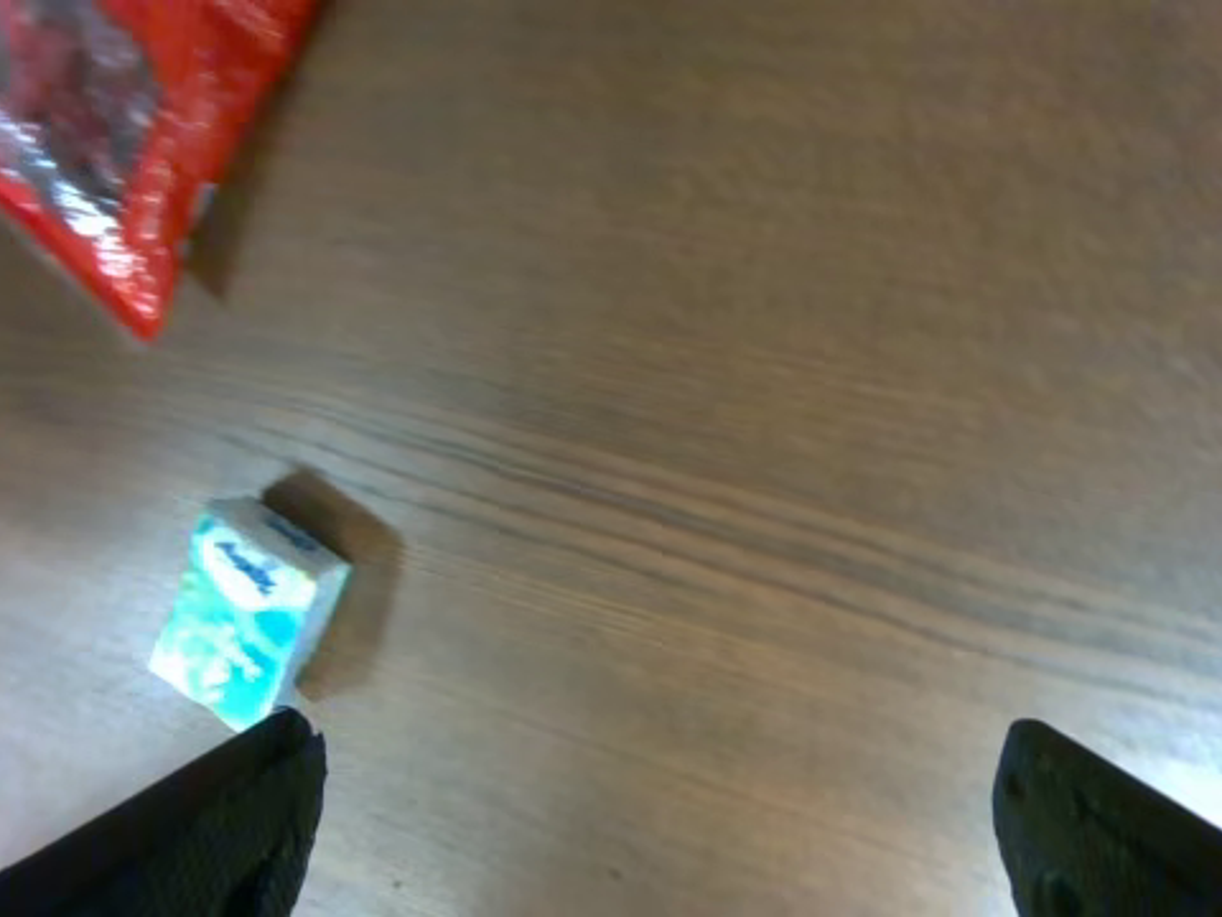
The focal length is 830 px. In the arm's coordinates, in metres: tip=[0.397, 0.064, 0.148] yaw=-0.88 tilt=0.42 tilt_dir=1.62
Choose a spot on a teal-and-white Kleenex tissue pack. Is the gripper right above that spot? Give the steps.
Teal-and-white Kleenex tissue pack: at (263, 582)
Spot straight below the gripper: (836, 486)
Offset right in the image ~ -0.192 m
Offset up in the image ~ -0.045 m
Image right, in the arm's axes = (cos(yaw), sin(yaw)) = (cos(-0.88), sin(-0.88)) = (0.637, -0.771)
Image up, in the arm's axes = (-sin(yaw), cos(yaw)) = (0.771, 0.637)
Move = offset right * image right + offset up * image up = -0.192 * (0.637, -0.771) + (-0.045) * (0.771, 0.637) = (-0.157, 0.119) m
Target = tip + move = (0.397, 0.064) + (-0.157, 0.119) = (0.240, 0.183) m
Distance to move = sqrt((-0.157)**2 + 0.119**2) = 0.197 m
Lined up (within 0.02 m)? 0.197 >= 0.02, so no
